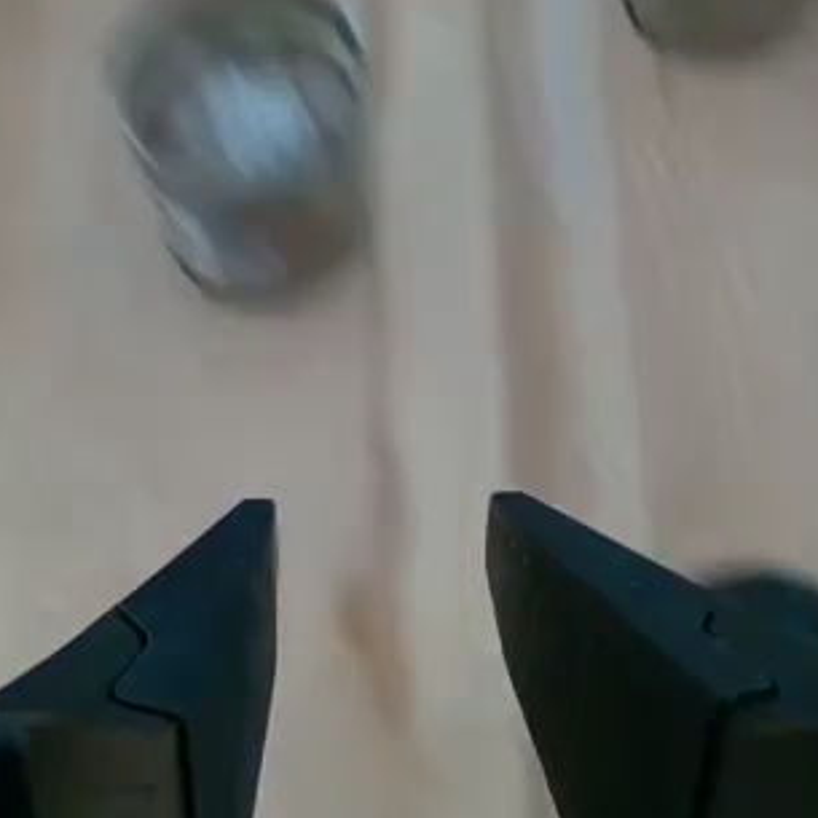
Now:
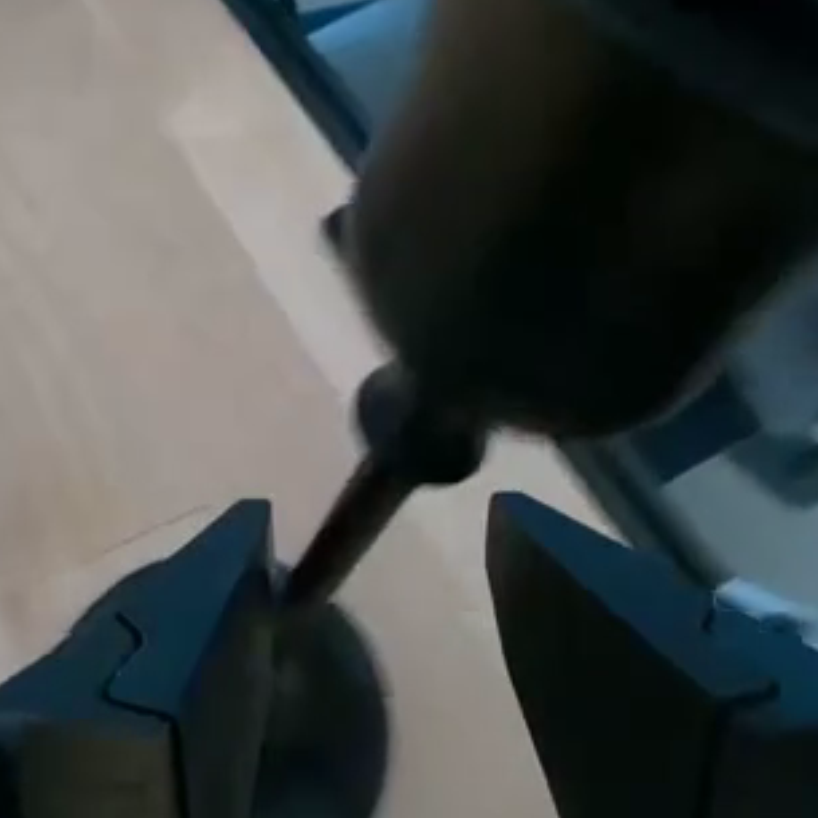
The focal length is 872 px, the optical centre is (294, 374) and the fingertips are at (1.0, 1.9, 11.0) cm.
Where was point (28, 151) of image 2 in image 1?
[759, 229]
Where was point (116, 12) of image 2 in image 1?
out of view
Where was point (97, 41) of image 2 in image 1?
out of view
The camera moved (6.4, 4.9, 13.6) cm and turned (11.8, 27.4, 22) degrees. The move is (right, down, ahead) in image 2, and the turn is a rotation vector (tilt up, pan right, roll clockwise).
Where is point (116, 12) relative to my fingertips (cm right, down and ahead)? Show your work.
Match in image 1: out of view, so can't triangulate
Estimated depth: about 28.0 cm
Right of the camera = (x - centre x) * depth / focal length = (116 - 294) * 28.0 / 872 = -5.7 cm
Down from the camera = (y - centre y) * depth / focal length = (12 - 374) * 28.0 / 872 = -11.6 cm
Offset = (right, down, depth) - fingertips = (-5.7, -11.6, 28.0) - (1.0, 1.9, 11.0) = (-6.7, -13.5, 17.0) cm
If I closed now, would that point be between the fingertips? no
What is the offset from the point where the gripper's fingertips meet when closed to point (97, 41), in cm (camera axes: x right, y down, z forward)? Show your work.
Match in image 1: out of view, so can't triangulate
Estimated depth: about 27.1 cm
Right of the camera = (x - centre x) * depth / focal length = (97 - 294) * 27.1 / 872 = -6.1 cm
Down from the camera = (y - centre y) * depth / focal length = (41 - 374) * 27.1 / 872 = -10.3 cm
Offset = (right, down, depth) - fingertips = (-6.1, -10.3, 27.1) - (1.0, 1.9, 11.0) = (-7.1, -12.2, 16.1) cm
If I closed now, would that point be between the fingertips? no
